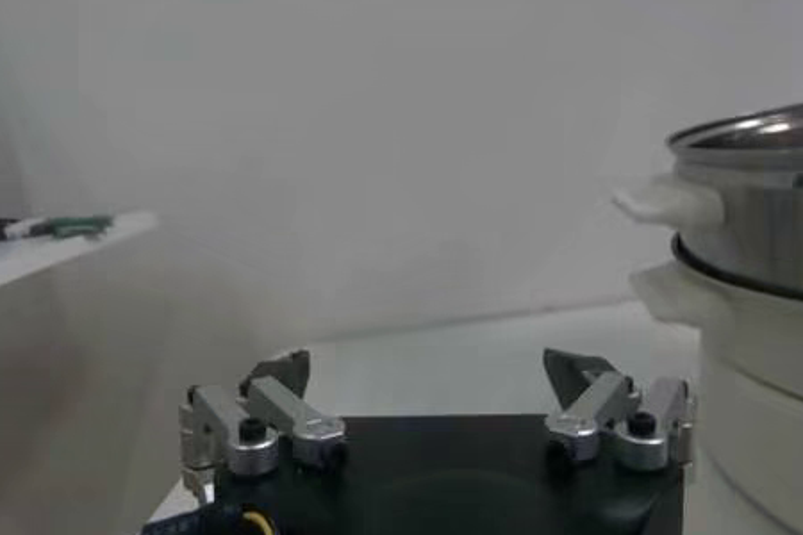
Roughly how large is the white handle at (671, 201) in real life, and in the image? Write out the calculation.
Physical size ≈ 6.5 cm
Opposite edges: (617, 191), (722, 212)
Size in pixels = √((722 − 617)² + (212 − 191)²) = 107 px
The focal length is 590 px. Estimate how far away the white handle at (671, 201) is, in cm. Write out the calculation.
Depth = focal length × physical size ÷ size in pixels = 590 × 6.5 ÷ 107 = 35.8 cm
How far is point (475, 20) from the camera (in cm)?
67.6
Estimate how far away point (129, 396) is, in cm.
81.2
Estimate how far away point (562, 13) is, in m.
0.665
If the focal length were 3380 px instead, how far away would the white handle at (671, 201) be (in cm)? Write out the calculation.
Depth = focal length × physical size ÷ size in pixels = 3380 × 6.5 ÷ 107 = 205.3 cm
